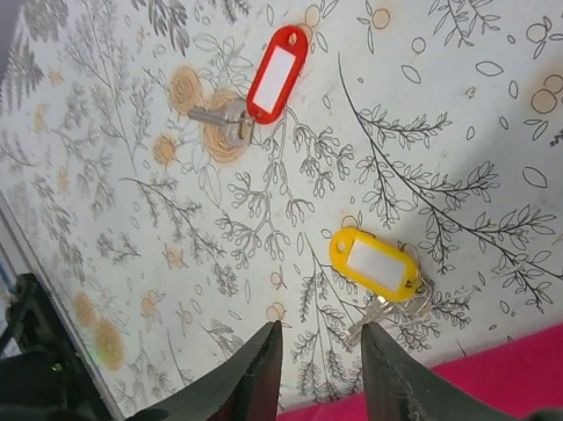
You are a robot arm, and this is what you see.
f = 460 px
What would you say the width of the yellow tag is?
Somewhere near 0.8 inches.
